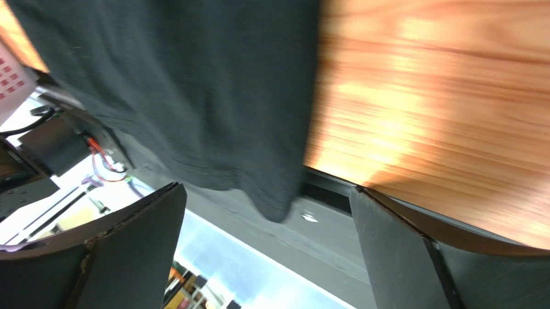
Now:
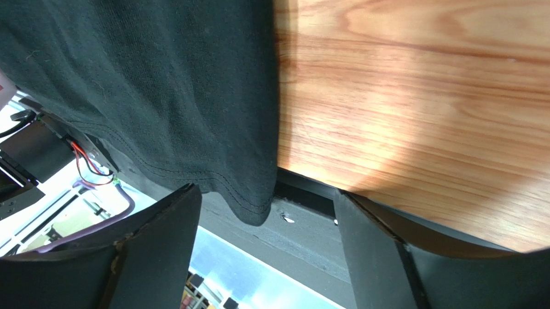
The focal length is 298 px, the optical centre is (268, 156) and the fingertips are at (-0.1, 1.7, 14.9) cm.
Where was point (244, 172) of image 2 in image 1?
[272, 170]
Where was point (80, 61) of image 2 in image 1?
[121, 58]
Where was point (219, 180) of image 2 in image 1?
[243, 178]
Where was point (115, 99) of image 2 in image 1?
[152, 95]
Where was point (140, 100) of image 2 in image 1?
[177, 97]
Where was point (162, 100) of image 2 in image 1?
[198, 98]
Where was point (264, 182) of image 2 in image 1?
[291, 180]
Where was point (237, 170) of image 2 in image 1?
[265, 167]
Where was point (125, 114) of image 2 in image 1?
[159, 110]
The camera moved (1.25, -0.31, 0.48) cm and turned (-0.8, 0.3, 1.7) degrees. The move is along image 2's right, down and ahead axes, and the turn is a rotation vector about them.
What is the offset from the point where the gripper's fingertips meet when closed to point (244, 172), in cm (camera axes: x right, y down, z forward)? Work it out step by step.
Match in image 1: (272, 170)
Lens distortion: small
With the camera's turn undone = (272, 170) rotated by (0.8, -0.3, -1.7) degrees = (271, 166)
Shift in x = 271 - 244 = 27 px
Pixels from centre = 271 - 268 = 3 px
Depth = (focal length × move right - pixels from centre × move ahead) / shift = (298 × 1.25 - 3 × 0.48) / 27 = (372.5 - 1.44) / 27 = 371.06 / 27 = 13.7 cm
Right of the camera = (x - centre x) × depth / focal length = (244 - 268) × 13.7 / 298 = -1.1 cm
Down from the camera = (y - centre y) × depth / focal length = (172 - 156) × 13.7 / 298 = 0.7 cm
From the fingertips = (right, down, depth) - fingertips = (-1.1, 0.7, 13.7) - (-0.1, 1.7, 14.9) = (-1.0, -1.0, -1.2) cm
Between the fingers? maybe
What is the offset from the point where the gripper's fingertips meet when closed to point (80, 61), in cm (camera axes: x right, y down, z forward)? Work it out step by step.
Match in image 1: (121, 58)
Lens distortion: small
With the camera's turn undone = (121, 58) rotated by (0.8, -0.3, -1.7) degrees = (115, 58)
Shift in x = 115 - 80 = 35 px
Pixels from centre = 115 - 268 = -153 px
Depth = (focal length × move right - pixels from centre × move ahead) / shift = (298 × 1.25 - (-153) × 0.48) / 35 = (372.5 - (-73.44)) / 35 = 445.94 / 35 = 12.7 cm
Right of the camera = (x - centre x) × depth / focal length = (80 - 268) × 12.7 / 298 = -8.0 cm
Down from the camera = (y - centre y) × depth / focal length = (61 - 156) × 12.7 / 298 = -4.0 cm
From the fingertips = (right, down, depth) - fingertips = (-8.0, -4.0, 12.7) - (-0.1, 1.7, 14.9) = (-7.9, -5.7, -2.2) cm
Between the fingers? no
